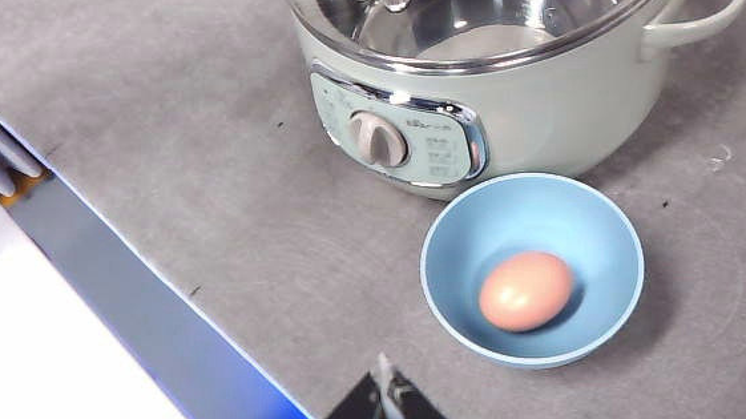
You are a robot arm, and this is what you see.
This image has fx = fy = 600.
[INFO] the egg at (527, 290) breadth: 0.06 metres
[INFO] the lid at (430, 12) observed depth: 0.46 metres
